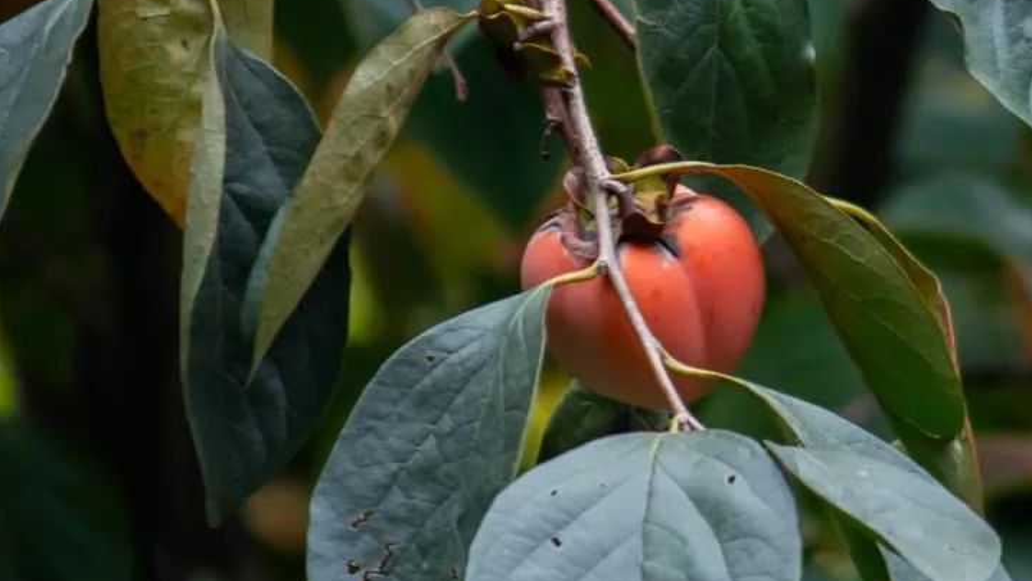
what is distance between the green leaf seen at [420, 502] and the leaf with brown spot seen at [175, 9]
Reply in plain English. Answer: A string stretched from the green leaf seen at [420, 502] to the leaf with brown spot seen at [175, 9] would measure 15.4 centimeters.
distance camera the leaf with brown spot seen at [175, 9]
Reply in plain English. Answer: The leaf with brown spot seen at [175, 9] appears at a camera distance of 95.6 centimeters.
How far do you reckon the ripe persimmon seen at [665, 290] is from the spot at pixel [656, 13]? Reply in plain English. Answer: The ripe persimmon seen at [665, 290] and the spot at pixel [656, 13] are 8.8 centimeters apart.
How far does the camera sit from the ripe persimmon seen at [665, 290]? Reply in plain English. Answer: The distance between the lens and the ripe persimmon seen at [665, 290] is 92.3 centimeters.
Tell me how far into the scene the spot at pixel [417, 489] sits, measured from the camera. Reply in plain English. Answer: The estimated depth of the spot at pixel [417, 489] from the camera is 90.1 centimeters.
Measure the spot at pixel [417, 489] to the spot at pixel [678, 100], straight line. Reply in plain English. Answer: The estimated distance from the spot at pixel [678, 100] to the spot at pixel [417, 489] is 14.0 centimeters.
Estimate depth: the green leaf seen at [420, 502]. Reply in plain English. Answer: The green leaf seen at [420, 502] sits 90.1 centimeters from the camera.
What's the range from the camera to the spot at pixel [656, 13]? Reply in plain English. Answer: Seen from the camera, the spot at pixel [656, 13] lies at a depth of 97.1 centimeters.
